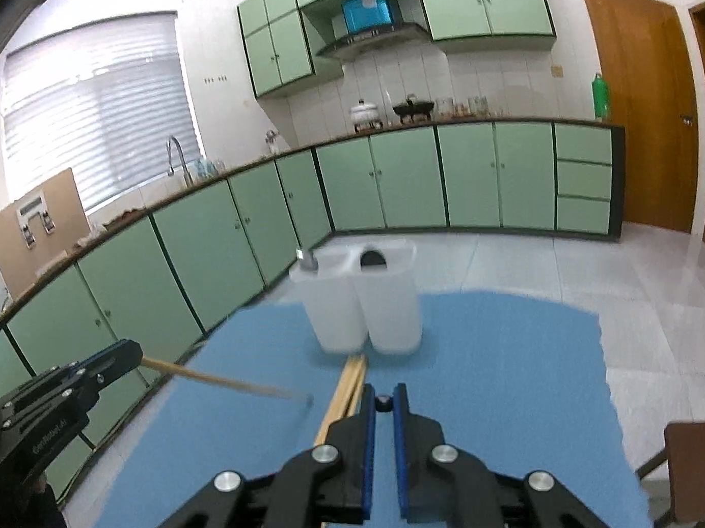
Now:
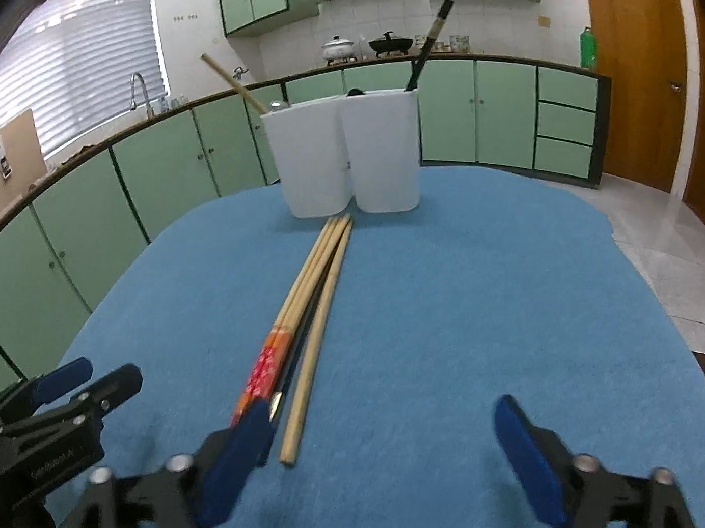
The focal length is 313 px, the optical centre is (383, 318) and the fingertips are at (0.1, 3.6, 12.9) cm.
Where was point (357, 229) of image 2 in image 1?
[370, 369]
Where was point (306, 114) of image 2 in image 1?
[327, 283]
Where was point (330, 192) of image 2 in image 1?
[349, 333]
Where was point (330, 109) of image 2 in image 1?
[347, 281]
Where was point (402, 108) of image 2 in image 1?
[404, 282]
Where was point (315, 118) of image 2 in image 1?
[334, 286]
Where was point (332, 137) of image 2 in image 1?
[349, 298]
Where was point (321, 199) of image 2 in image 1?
[343, 338]
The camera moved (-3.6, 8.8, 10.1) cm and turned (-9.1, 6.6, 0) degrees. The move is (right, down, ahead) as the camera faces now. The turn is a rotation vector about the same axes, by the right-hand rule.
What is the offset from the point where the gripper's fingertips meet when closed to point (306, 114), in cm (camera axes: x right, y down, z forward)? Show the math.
In image 1: (327, 283)
Lens distortion: too large to triangulate
Depth ≈ 23.2 cm
Right of the camera ≈ -6.9 cm
Down from the camera ≈ -18.4 cm
Offset = (right, down, depth) - fingertips = (-6.9, -18.4, 23.2) - (0.1, 3.6, 12.9) = (-7.0, -22.0, 10.3) cm
Between the fingers? no
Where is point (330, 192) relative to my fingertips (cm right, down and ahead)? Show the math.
In image 1: (349, 333)
Lens distortion: too large to triangulate
Depth ≈ 29.8 cm
Right of the camera ≈ -5.4 cm
Down from the camera ≈ -12.9 cm
Offset = (right, down, depth) - fingertips = (-5.4, -12.9, 29.8) - (0.1, 3.6, 12.9) = (-5.5, -16.5, 16.9) cm
Between the fingers? no
